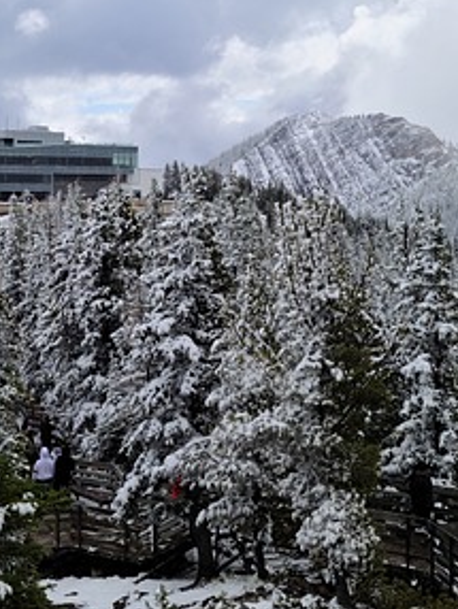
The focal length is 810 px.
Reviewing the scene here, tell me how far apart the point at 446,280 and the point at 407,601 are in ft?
41.9

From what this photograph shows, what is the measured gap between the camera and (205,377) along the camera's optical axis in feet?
69.0

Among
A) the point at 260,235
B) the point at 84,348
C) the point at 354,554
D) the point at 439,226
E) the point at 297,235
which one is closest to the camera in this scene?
the point at 354,554

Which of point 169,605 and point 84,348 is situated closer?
point 169,605

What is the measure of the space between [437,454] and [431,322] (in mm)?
4026

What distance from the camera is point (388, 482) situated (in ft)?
84.8

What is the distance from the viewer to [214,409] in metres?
21.1

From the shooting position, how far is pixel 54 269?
136 ft

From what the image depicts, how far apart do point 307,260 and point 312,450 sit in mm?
4102

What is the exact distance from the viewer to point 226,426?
18.3 m

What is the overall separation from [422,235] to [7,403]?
1484 centimetres

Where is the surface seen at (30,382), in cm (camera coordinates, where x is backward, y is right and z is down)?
(-4491, -1088, 417)

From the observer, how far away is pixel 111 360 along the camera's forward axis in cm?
3091

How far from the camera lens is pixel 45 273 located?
46.8 m

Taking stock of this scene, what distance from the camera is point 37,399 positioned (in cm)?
4492

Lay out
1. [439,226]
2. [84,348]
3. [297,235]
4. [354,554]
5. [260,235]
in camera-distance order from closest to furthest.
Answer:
[354,554], [297,235], [439,226], [84,348], [260,235]

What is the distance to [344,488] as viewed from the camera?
1676 cm

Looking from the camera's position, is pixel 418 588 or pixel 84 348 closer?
pixel 418 588

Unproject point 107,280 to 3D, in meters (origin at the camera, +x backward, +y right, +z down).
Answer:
(-31.29, -4.69, -0.99)

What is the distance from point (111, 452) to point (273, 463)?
12.9 meters

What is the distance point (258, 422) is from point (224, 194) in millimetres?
45970

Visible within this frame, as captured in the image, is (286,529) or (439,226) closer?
(286,529)

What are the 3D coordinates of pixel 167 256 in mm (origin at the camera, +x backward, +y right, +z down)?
(-22197, -1700, -1343)
